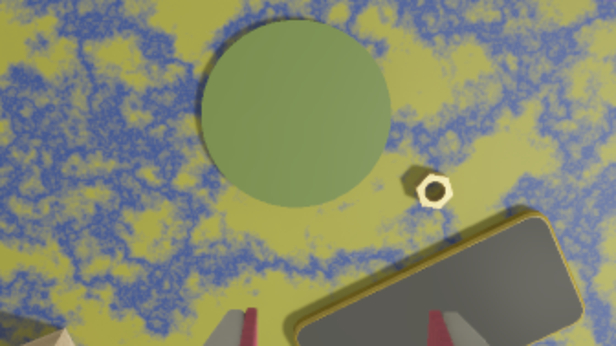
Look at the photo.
Please give distance of the coaster at (296, 114) from the point at (255, 26).
[A] 15.8 cm
[B] 4.5 cm
[C] 8.4 cm
[B] 4.5 cm

how far away is the point at (583, 39) from the camera in this shot
[A] 11.8 cm
[B] 19.9 cm
[C] 57.0 cm
[D] 33.7 cm
[D] 33.7 cm

I'd like the distance from the camera to the point at (613, 77).
[A] 72.0 cm
[B] 34.3 cm
[B] 34.3 cm

In three-dimensional space, how far apart are the phone at (468, 277) and the nut at (439, 196)?
[A] 4.5 cm
[B] 15.1 cm
[C] 2.4 cm
[D] 8.2 cm
[A] 4.5 cm

How far away from the viewer does the coaster at (296, 114) sit?
[A] 33.3 cm
[B] 16.3 cm
[A] 33.3 cm

Estimate depth: the phone at (468, 277).
[A] 53.3 cm
[B] 35.6 cm
[B] 35.6 cm

Distance of the point at (96, 75) from camera < 40 cm?
[A] Yes
[B] No
[A] Yes

Let me know the depth of the nut at (439, 196).
[A] 49.6 cm
[B] 34.9 cm
[B] 34.9 cm

